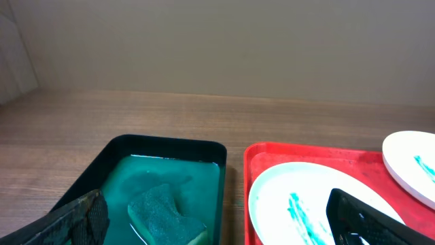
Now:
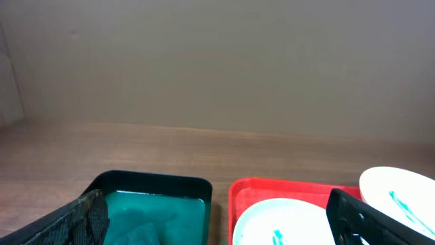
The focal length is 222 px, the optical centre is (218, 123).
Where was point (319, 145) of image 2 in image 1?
[338, 111]
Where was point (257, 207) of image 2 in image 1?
[273, 171]
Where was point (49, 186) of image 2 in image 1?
[66, 151]
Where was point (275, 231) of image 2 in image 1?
[292, 194]
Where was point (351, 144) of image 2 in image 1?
[373, 109]
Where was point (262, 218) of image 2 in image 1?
[278, 181]
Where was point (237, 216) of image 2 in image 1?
[252, 179]
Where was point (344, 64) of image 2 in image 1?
[372, 19]
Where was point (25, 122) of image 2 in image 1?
[39, 91]
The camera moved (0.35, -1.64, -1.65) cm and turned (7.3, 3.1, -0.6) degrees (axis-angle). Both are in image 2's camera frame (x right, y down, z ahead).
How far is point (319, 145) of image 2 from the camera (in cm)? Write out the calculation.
Same point in image 1: (338, 111)
Lens distortion: small
Corrected for the turn = (338, 111) rotated by (-7.3, -3.1, 0.6) degrees = (323, 140)
Disparity in y = 140 - 145 = -5 px, too small to triangulate
Depth by eye ≈ 59.8 cm
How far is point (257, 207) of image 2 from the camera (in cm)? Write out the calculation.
Same point in image 1: (273, 171)
Lens distortion: small
Corrected for the turn = (273, 171) rotated by (-7.3, -3.1, 0.6) degrees = (261, 201)
Disparity in y = 201 - 207 = -6 px, too small to triangulate
Depth by eye ≈ 33.9 cm
